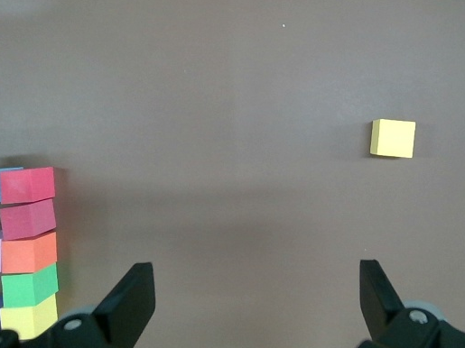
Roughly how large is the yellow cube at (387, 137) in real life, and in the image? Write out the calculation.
Actual span ≈ 6.9 cm
Edges: (372, 136), (413, 140)
Span in pixels = √((413 - 372)² + (140 - 136)²) = 41 px
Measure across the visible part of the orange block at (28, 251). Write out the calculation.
Actual span ≈ 6.4 cm
Edges: (26, 239), (33, 273)
Span in pixels = √((33 - 26)² + (273 - 239)²) = 35 px
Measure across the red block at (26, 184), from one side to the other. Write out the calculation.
Actual span ≈ 5.9 cm
Edges: (25, 170), (28, 202)
Span in pixels = √((28 - 25)² + (202 - 170)²) = 32 px
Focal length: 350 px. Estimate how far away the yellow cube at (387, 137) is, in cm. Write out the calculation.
Depth = focal length × actual span / span in pixels = 350 × 6.9 / 41 = 58.9 cm
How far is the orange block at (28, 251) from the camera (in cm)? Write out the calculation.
Depth = focal length × actual span / span in pixels = 350 × 6.4 / 35 = 64.0 cm
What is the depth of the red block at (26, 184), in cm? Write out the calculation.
Depth = focal length × actual span / span in pixels = 350 × 5.9 / 32 = 64.5 cm
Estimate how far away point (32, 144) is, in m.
0.694
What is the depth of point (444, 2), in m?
0.645
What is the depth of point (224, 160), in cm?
67.2
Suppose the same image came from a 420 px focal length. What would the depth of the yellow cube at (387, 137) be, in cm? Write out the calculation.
Depth = focal length × actual span / span in pixels = 420 × 6.9 / 41 = 70.7 cm
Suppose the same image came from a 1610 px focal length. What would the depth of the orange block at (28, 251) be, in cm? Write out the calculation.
Depth = focal length × actual span / span in pixels = 1610 × 6.4 / 35 = 294.4 cm
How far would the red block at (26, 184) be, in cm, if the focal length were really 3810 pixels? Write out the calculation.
Depth = focal length × actual span / span in pixels = 3810 × 5.9 / 32 = 702.5 cm
